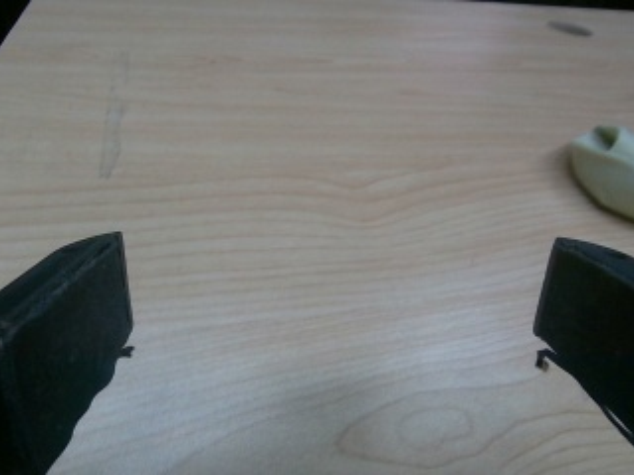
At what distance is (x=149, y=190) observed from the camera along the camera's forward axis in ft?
0.646

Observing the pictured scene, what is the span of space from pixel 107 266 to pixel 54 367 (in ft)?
0.069

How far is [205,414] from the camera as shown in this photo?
0.414 ft

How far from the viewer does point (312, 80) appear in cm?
31.3

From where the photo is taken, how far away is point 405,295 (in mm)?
172

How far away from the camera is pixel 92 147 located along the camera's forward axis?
0.708 feet

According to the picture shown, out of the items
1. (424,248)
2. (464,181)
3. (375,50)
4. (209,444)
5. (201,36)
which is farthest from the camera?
(375,50)

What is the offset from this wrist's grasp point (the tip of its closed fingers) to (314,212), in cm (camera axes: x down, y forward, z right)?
(-1.9, 8.8, -0.5)

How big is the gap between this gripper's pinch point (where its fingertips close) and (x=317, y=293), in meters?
0.054

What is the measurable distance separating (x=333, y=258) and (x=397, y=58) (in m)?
0.253

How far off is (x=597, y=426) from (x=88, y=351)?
15.4 centimetres

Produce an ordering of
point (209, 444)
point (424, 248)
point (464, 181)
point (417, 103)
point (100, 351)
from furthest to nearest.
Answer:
point (417, 103) > point (464, 181) > point (424, 248) > point (209, 444) > point (100, 351)

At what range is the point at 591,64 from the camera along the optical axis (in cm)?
41.9

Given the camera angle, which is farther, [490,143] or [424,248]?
[490,143]

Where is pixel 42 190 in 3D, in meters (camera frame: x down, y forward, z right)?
(-0.021, 0.187, -0.124)

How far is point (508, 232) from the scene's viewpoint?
0.211 m

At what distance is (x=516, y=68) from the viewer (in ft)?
1.259

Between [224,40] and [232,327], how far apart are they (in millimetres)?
281

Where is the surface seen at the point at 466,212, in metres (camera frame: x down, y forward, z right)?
(-0.012, 0.218, 0.074)

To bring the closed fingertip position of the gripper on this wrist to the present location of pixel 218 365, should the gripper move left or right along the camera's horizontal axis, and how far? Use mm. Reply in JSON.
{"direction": "left", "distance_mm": 35}

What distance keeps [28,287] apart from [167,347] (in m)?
0.082

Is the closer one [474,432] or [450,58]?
[474,432]

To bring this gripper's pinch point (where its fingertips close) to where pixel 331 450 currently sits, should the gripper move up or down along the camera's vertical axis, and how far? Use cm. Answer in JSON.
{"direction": "down", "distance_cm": 5.4}

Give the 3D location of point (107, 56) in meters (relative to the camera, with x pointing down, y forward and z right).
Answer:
(-0.130, 0.299, -0.150)

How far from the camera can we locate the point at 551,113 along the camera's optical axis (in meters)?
0.322

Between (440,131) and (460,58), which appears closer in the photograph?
(440,131)

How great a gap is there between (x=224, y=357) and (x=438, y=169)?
163 millimetres
